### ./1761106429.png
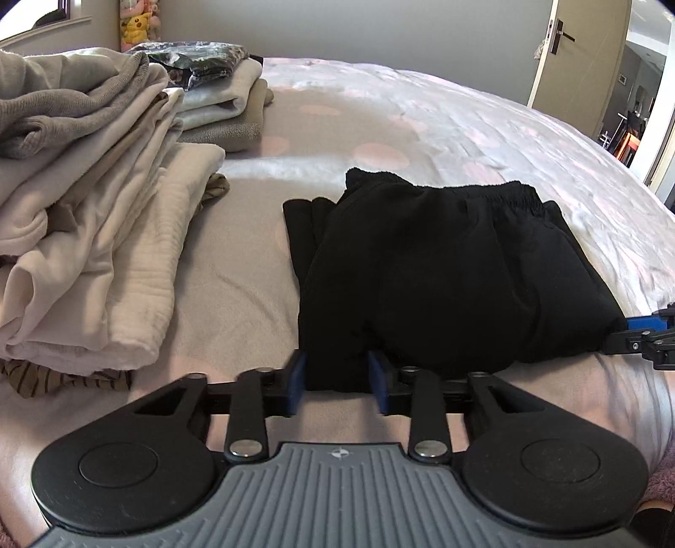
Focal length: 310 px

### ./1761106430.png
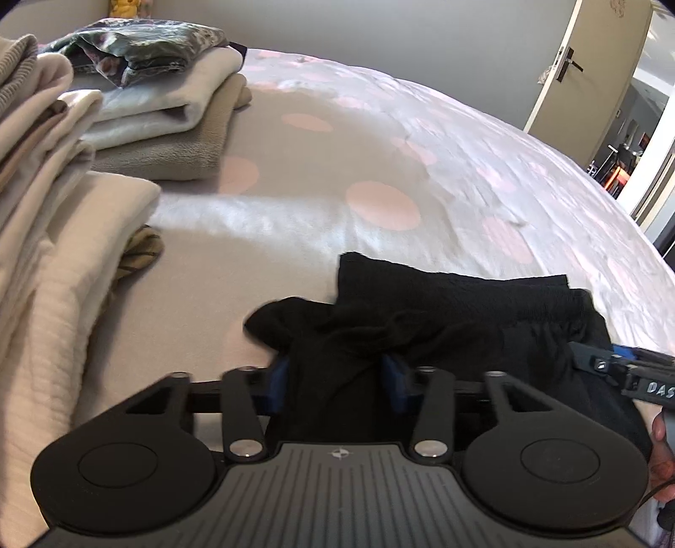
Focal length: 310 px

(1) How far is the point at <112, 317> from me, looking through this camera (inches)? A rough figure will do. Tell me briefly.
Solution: 6 inches, roughly.
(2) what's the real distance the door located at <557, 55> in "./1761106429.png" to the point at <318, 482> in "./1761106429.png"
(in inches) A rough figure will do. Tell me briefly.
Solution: Looks like 88 inches.
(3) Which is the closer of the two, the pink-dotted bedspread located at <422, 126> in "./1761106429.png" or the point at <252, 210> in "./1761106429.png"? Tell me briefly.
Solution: Going with the point at <252, 210> in "./1761106429.png".
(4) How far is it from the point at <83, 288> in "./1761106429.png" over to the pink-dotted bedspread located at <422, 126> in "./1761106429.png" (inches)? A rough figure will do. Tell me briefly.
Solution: roughly 21 inches
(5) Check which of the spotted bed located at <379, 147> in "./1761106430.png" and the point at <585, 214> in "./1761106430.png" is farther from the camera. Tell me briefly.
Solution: I'd go with the point at <585, 214> in "./1761106430.png".
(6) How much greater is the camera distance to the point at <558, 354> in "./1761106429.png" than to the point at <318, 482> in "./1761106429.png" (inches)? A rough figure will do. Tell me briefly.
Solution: 5 inches behind.
